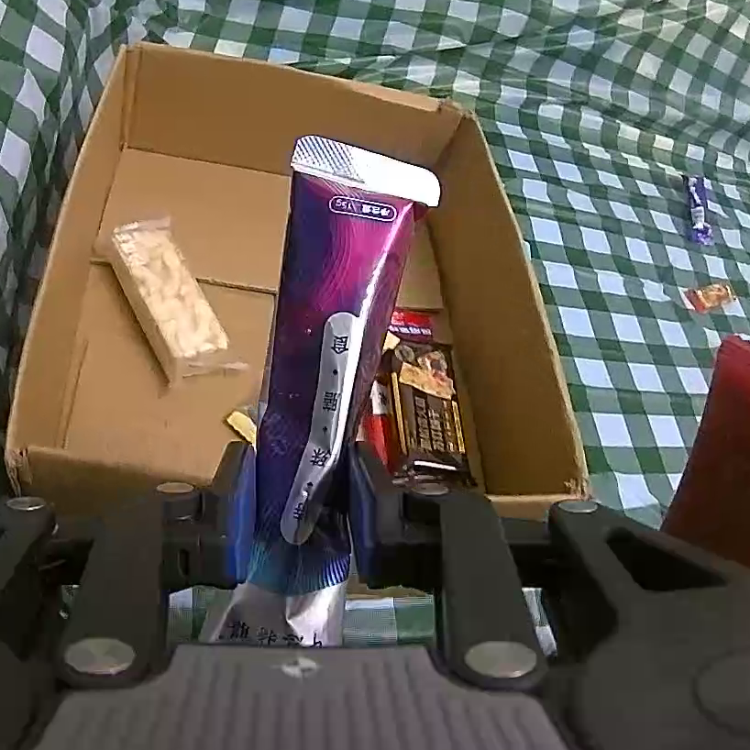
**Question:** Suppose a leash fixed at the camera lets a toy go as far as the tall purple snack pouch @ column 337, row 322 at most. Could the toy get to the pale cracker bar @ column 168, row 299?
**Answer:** no

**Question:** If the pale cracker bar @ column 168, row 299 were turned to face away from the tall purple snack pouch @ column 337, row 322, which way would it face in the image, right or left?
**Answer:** left

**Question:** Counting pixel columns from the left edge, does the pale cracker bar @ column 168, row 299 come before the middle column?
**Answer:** yes

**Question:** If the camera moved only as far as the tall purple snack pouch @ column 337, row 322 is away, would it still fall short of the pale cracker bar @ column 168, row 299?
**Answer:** yes

